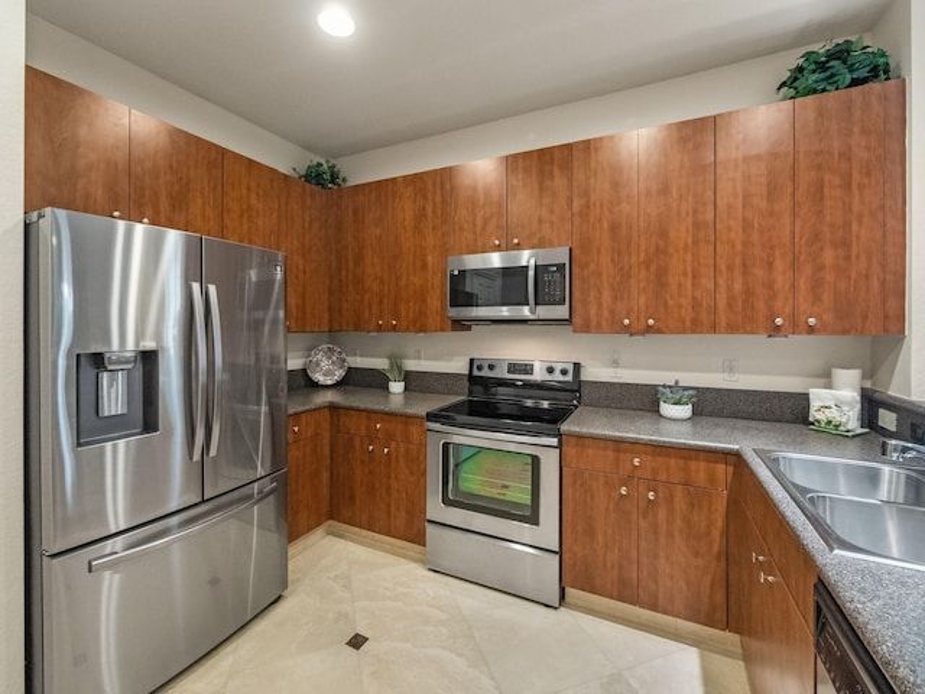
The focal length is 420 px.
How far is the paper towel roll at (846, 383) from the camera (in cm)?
193.8
